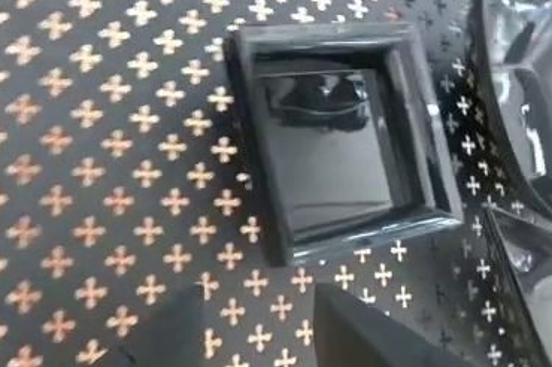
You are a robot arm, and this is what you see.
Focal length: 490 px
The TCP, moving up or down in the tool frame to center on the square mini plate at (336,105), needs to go 37 millimeters up.
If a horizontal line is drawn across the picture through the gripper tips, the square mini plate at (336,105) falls above it.
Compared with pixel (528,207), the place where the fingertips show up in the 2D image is lower.
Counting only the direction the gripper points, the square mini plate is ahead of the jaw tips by 60 millimeters.
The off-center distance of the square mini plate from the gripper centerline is 26 millimeters to the right.
